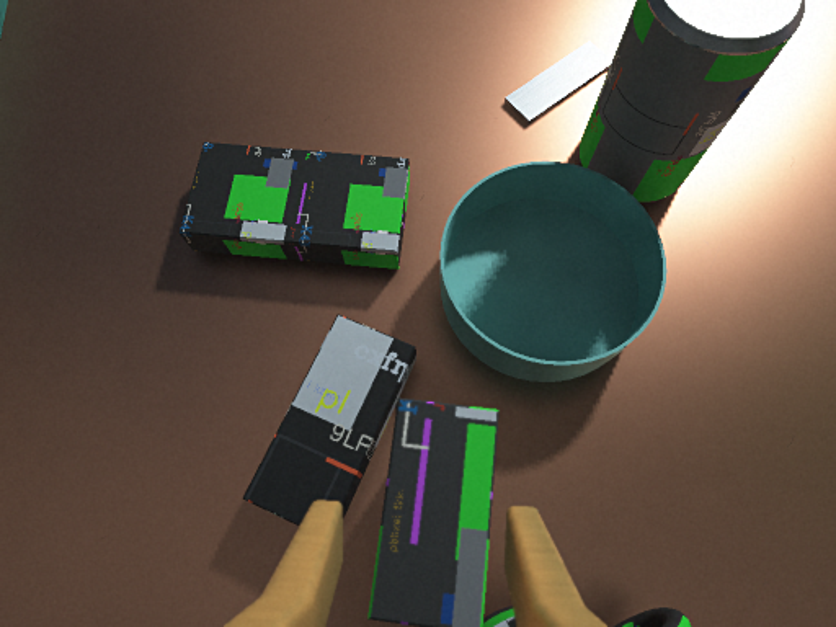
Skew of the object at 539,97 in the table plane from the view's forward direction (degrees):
53°
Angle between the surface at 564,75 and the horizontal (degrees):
0°
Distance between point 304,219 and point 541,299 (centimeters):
13.6 centimeters
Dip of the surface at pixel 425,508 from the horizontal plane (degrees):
0°
